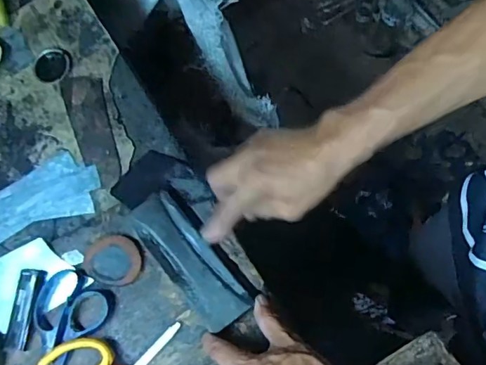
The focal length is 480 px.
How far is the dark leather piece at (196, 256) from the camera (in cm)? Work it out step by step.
Edge pixels: (147, 199), (238, 319)
Physical span ≈ 15.1 cm
Span in the image = √((238 - 147)² + (319 - 199)²) = 151 px
Distance = focal length · physical span / span in the image = 480 · 15.1 / 151 = 48.0 cm
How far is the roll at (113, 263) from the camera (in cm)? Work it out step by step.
Edge pixels: (83, 261), (143, 261)
Physical span ≈ 6.1 cm
Span in the image = 143 - 83 = 60 px
Distance = focal length · physical span / span in the image = 480 · 6.1 / 60 = 48.8 cm
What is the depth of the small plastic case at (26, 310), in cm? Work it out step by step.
Edge pixels: (34, 269), (13, 351)
Physical span ≈ 8.4 cm
Span in the image = √((34 - 13)² + (351 - 269)²) = 85 px
Distance = focal length · physical span / span in the image = 480 · 8.4 / 85 = 47.4 cm
